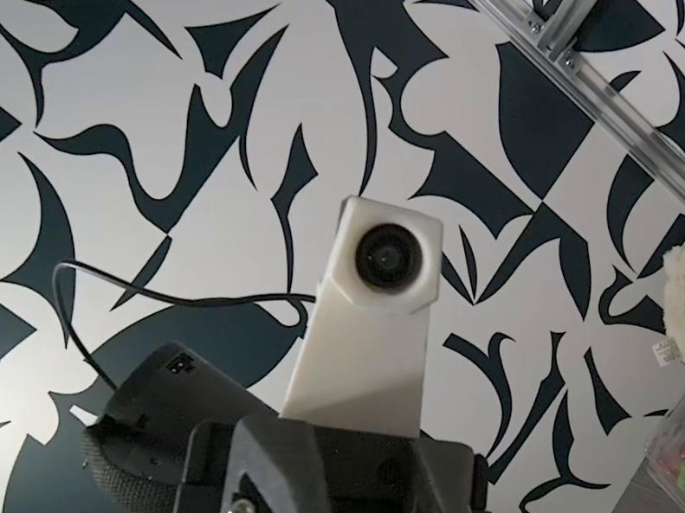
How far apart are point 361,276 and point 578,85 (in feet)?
2.190

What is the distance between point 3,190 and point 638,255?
0.758 metres

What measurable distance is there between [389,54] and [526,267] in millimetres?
300

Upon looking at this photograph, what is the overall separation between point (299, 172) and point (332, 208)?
0.054 m

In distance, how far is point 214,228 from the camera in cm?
75.4

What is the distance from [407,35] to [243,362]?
1.401ft

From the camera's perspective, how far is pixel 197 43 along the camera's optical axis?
77.5 centimetres

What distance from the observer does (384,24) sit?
0.775 m

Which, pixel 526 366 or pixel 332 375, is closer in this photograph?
pixel 332 375

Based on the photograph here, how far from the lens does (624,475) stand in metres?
0.708

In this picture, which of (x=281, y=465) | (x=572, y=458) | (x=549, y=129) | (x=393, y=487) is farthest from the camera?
(x=549, y=129)

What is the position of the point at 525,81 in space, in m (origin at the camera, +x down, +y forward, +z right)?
(-0.213, 0.766, 0.241)

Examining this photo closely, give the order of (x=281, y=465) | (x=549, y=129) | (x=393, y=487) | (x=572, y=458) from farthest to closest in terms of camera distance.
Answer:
(x=549, y=129) > (x=572, y=458) > (x=393, y=487) > (x=281, y=465)

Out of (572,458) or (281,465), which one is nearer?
(281,465)

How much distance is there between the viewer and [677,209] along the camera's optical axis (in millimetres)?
744

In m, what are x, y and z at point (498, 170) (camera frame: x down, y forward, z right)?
(-0.104, 0.755, 0.204)

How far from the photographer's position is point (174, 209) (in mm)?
756

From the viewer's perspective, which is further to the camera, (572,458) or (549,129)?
(549,129)

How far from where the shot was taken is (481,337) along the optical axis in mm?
735

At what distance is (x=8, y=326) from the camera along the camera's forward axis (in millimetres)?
747

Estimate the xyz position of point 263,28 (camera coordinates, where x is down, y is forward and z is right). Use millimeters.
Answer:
(-244, 776, -80)

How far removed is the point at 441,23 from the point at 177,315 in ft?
1.523

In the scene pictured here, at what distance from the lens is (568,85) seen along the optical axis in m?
0.751
